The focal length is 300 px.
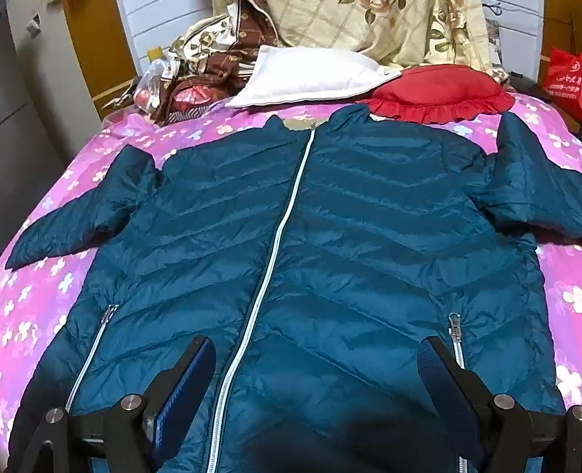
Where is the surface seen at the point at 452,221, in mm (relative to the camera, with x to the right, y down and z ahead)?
(179, -19, 299)

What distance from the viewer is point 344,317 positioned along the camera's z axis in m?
0.24

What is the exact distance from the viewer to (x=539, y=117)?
50.2 centimetres

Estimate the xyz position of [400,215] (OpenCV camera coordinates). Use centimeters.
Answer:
(12.2, -2.4, 31.7)

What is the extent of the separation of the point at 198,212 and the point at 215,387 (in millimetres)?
238

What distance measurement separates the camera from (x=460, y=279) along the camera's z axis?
0.24 metres

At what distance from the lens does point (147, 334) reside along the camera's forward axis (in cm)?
26.5

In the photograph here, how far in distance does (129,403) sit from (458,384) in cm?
9.8

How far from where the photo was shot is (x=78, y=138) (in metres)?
1.35

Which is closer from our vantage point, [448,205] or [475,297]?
[475,297]

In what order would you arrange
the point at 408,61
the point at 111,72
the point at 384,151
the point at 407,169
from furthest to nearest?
the point at 111,72 > the point at 408,61 > the point at 384,151 > the point at 407,169

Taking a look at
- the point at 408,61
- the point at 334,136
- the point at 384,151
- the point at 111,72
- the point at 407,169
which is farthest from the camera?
the point at 111,72

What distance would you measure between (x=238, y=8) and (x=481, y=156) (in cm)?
89.2

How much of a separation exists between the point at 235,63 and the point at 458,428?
101.4 centimetres

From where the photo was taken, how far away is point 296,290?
0.27m

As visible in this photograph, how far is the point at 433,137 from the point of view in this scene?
0.42 meters

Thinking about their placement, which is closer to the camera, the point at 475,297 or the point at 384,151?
the point at 475,297

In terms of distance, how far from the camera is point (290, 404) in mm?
202

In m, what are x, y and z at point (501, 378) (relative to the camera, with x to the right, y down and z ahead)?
(0.161, 0.107, 0.167)

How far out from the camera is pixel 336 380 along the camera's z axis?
208 mm

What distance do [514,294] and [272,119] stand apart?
1.694 feet

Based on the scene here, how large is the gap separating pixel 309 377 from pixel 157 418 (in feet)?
0.56

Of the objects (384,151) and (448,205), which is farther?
(384,151)
